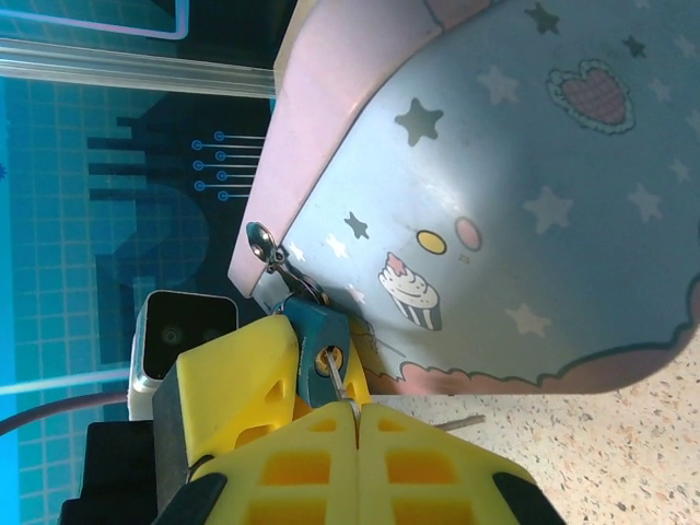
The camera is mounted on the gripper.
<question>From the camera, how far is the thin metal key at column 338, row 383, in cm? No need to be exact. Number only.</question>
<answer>11</answer>
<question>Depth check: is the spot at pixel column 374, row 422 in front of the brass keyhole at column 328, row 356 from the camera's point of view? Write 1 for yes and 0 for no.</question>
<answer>1</answer>
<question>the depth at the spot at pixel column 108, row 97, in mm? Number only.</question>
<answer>703</answer>
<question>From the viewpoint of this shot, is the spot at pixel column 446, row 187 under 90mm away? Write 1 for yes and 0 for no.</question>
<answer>1</answer>
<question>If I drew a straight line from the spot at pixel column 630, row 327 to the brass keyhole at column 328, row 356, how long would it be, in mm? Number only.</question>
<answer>67</answer>
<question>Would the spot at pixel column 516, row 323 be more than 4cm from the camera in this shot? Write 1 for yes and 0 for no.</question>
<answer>1</answer>
